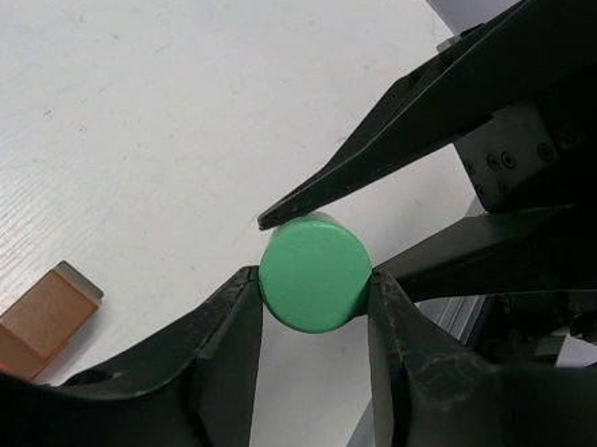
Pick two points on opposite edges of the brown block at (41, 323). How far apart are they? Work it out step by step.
Physical size ≈ 3.0 cm
Endpoints: (18, 300), (64, 346)
Size in the image = √((64 − 18)² + (346 − 300)²) = 65 px
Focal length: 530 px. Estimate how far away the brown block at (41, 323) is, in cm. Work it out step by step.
Distance from the camera = focal length × physical size / size in the image = 530 × 3.0 / 65 = 24.5 cm
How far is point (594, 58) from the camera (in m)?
0.112
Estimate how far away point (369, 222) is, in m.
0.446
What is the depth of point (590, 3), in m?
0.107
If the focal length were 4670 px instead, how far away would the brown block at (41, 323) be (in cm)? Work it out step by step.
Distance from the camera = focal length × physical size / size in the image = 4670 × 3.0 / 65 = 215.5 cm
